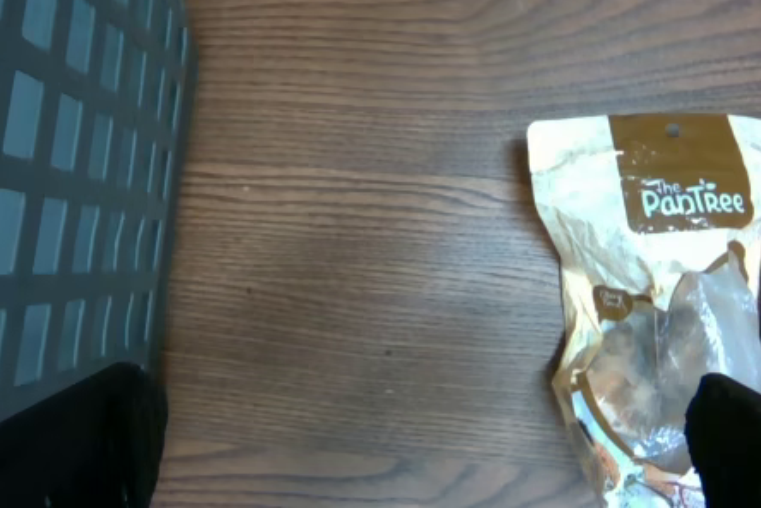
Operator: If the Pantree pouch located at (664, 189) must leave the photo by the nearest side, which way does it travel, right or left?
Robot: right
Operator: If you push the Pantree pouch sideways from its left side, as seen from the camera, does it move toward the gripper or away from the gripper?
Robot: away from the gripper
